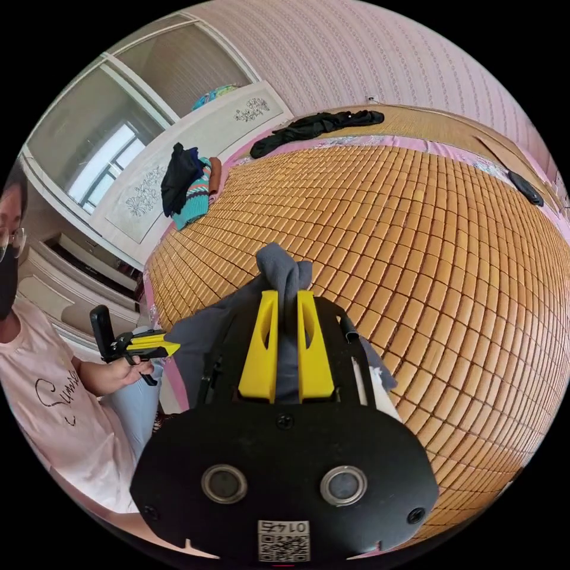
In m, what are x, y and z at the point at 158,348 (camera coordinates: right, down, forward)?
(-0.220, 0.103, 0.237)

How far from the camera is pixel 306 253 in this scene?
291mm

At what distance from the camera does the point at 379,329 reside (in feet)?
0.603

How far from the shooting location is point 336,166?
376mm

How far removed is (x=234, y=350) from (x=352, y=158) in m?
0.547

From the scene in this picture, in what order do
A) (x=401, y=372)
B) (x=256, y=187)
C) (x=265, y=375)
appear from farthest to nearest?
(x=256, y=187)
(x=401, y=372)
(x=265, y=375)

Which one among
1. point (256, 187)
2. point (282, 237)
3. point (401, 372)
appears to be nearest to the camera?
point (401, 372)

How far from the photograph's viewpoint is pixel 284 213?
0.372 meters

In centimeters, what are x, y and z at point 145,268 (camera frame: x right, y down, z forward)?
(-88.9, -14.5, 86.1)

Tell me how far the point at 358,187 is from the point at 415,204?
13.0cm

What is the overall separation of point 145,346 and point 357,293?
1.212 feet

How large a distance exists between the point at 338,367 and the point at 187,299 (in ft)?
1.439

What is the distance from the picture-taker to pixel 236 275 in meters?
0.351

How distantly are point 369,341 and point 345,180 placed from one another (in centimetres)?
35.6

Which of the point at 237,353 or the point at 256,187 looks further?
the point at 256,187

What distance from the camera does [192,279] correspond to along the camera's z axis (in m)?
0.436

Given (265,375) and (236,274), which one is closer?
(265,375)

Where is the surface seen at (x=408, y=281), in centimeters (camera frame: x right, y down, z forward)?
(17.0, -1.3, 18.8)

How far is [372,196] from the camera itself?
274 millimetres

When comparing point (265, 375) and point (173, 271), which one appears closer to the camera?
point (265, 375)

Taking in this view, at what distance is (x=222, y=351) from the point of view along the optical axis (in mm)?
74

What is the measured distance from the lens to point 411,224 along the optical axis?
0.215 m

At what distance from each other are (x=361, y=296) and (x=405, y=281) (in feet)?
0.215
